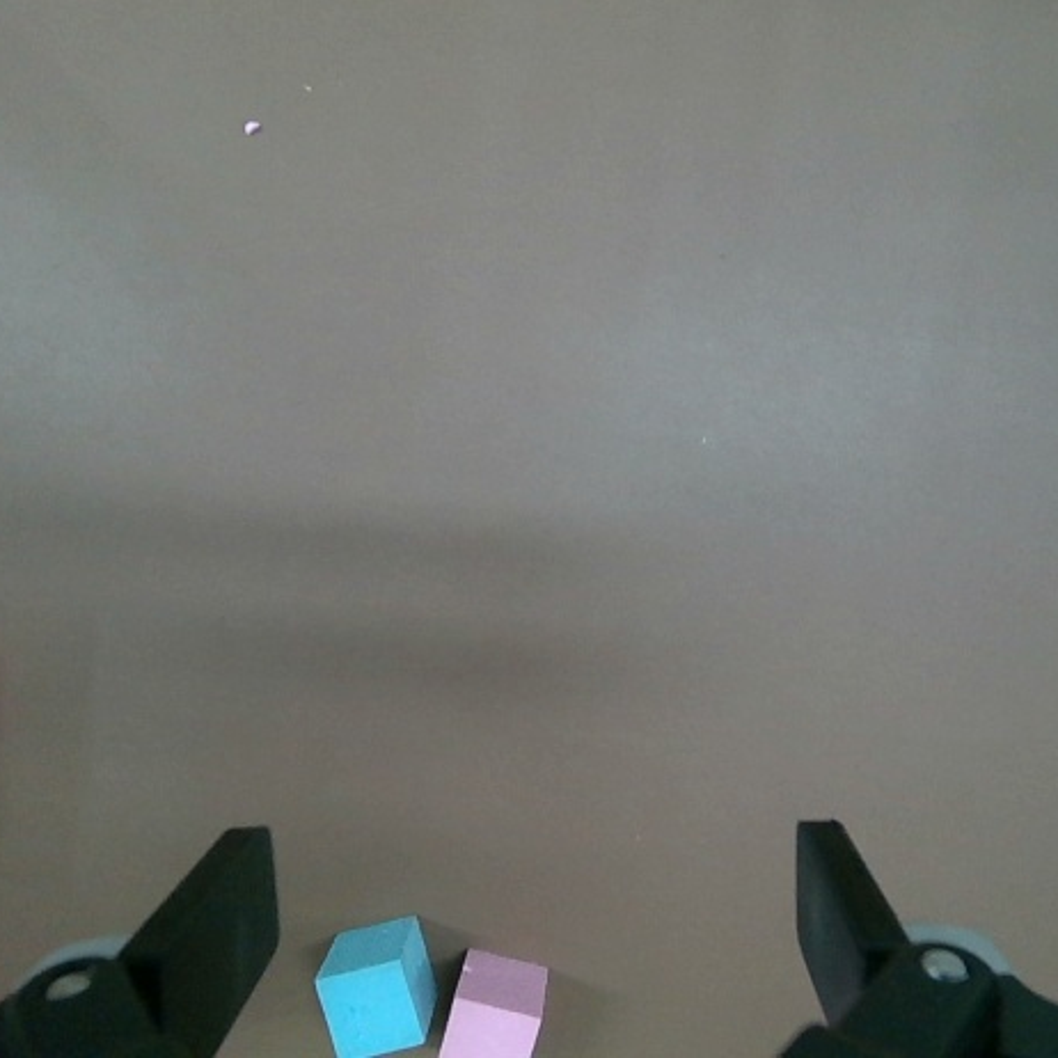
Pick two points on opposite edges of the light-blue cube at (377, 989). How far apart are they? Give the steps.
Actual size: about 7.4 cm
Opposite edges: (321, 1004), (432, 976)
Size in the image = sqrt((432 - 321)^2 + (1004 - 976)^2) = 114 px
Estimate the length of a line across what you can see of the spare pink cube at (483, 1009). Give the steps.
Actual size: about 6.1 cm
Opposite edges: (451, 1001), (540, 1023)
Size in the image = sqrt((540 - 451)^2 + (1023 - 1001)^2) = 92 px
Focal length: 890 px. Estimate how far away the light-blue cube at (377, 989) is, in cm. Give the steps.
Depth = focal length * actual size / size in the image = 890 * 7.4 / 114 = 57.8 cm
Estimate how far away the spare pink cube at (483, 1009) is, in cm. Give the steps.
Depth = focal length * actual size / size in the image = 890 * 6.1 / 92 = 59.0 cm
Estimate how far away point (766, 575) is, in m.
0.608
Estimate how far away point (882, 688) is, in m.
0.611
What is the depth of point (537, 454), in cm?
60.5
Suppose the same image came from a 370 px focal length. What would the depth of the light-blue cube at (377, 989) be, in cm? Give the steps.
Depth = focal length * actual size / size in the image = 370 * 7.4 / 114 = 24.0 cm
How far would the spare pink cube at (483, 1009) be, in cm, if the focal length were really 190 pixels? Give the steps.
Depth = focal length * actual size / size in the image = 190 * 6.1 / 92 = 12.6 cm
